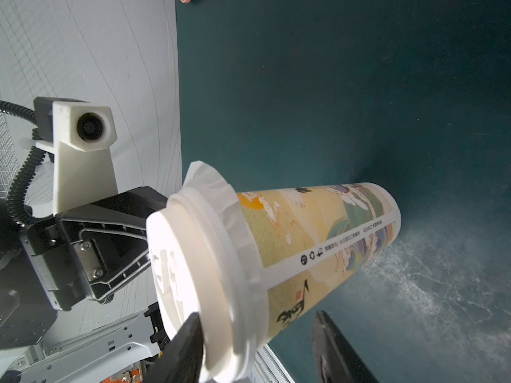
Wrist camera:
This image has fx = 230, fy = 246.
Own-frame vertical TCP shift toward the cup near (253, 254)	up
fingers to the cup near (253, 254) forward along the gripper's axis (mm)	11
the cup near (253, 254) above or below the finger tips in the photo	above
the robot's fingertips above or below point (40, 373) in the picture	above
